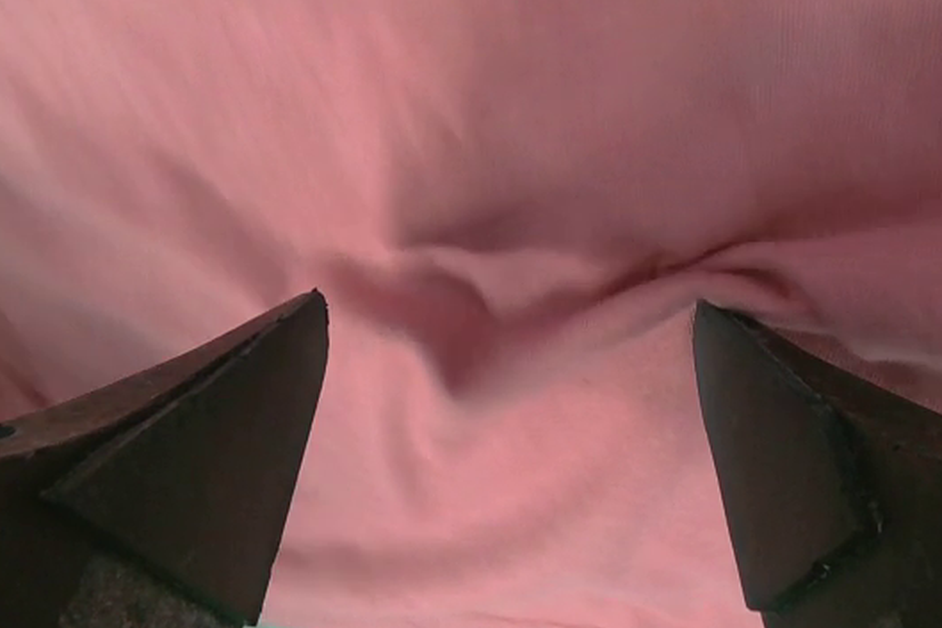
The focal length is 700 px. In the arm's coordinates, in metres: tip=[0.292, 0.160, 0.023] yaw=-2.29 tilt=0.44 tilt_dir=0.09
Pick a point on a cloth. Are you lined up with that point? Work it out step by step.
Cloth: at (520, 77)
Where the gripper would land: (528, 275)
Error right in the picture ≈ 0.000 m
Error up in the picture ≈ 0.048 m
Picture right, in the arm's axes = (cos(yaw), sin(yaw)) = (cos(-2.29), sin(-2.29)) = (-0.659, -0.752)
Picture up, in the arm's axes = (-sin(yaw), cos(yaw)) = (0.752, -0.659)
Move = error right × picture right + error up × picture up = 0.000 × (-0.659, -0.752) + 0.048 × (0.752, -0.659) = (0.036, -0.032) m
Target = tip + move = (0.292, 0.160) + (0.036, -0.032) = (0.328, 0.128) m
Length of the move = √(0.036² + (-0.032)²) = 0.048 m
Lined up (within 0.02 m)? 0.048 ≥ 0.02, so no
